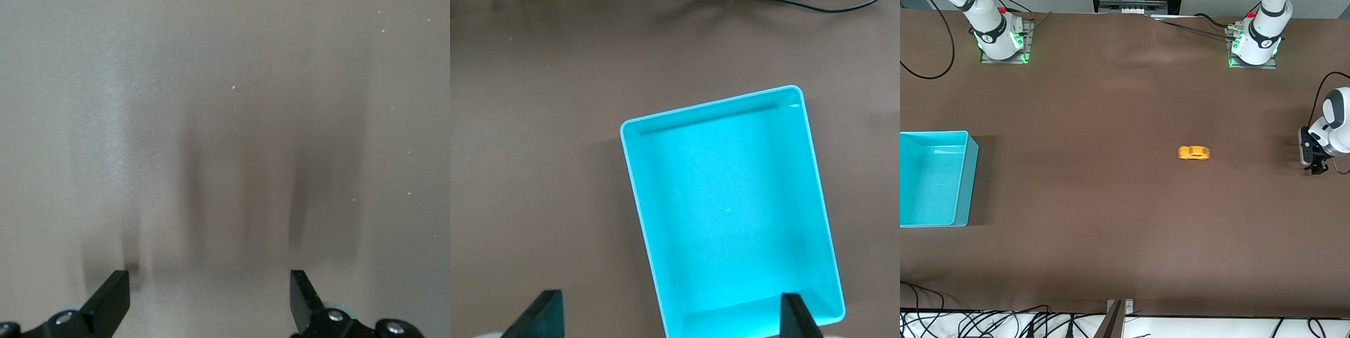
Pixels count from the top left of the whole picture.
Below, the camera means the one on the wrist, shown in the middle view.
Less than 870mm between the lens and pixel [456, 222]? yes
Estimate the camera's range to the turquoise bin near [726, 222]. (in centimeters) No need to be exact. 58cm, roughly.
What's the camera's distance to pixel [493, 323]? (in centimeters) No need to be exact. 61cm.
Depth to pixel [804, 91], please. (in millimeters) 568mm from the camera.
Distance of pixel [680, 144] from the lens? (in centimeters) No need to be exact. The depth is 58cm.
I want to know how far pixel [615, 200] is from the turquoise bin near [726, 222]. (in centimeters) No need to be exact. About 18cm apart.
